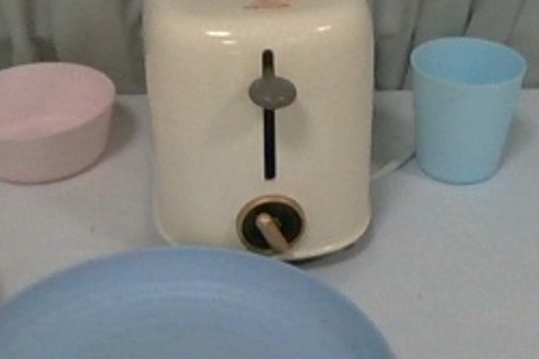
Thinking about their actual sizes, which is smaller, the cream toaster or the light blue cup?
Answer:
The light blue cup
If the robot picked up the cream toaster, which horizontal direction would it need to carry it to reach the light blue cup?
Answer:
Right
